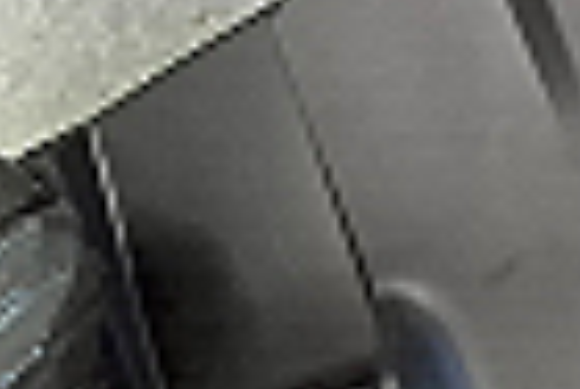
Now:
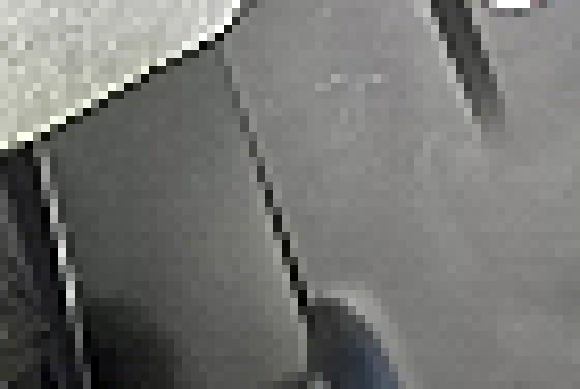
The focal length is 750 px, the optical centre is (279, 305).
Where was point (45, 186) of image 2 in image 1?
[101, 163]
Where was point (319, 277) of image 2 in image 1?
[384, 268]
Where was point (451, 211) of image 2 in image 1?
[525, 196]
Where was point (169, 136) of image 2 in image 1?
[224, 110]
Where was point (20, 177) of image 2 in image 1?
[76, 157]
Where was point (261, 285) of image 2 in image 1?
[325, 267]
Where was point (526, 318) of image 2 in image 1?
out of view
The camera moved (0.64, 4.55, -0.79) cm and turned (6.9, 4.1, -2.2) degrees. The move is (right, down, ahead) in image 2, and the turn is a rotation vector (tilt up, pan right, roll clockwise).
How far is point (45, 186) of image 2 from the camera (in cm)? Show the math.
Same point in image 1: (101, 163)
Lens distortion: small
Without the rotation = (101, 163) rotated by (-6.9, -4.1, 2.2) degrees = (50, 245)
Parallax in y = 245 - 186 = 59 px
Pixels from centre = 245 - 305 = -60 px
Depth = (focal length × move down - pixels from centre × move ahead) / parallax = (750 × 4.55 - (-60) × (-0.79)) / 59 = (3412.5 - 47.4) / 59 = 3365.1 / 59 = 57.0 cm
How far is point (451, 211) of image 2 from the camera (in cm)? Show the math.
Same point in image 1: (525, 196)
Lens distortion: small
Without the rotation = (525, 196) rotated by (-6.9, -4.1, 2.2) degrees = (467, 297)
Parallax in y = 297 - 211 = 86 px
Pixels from centre = 297 - 305 = -8 px
Depth = (focal length × move down - pixels from centre × move ahead) / parallax = (750 × 4.55 - (-8) × (-0.79)) / 86 = (3412.5 - 6.32) / 86 = 3406.18 / 86 = 39.6 cm
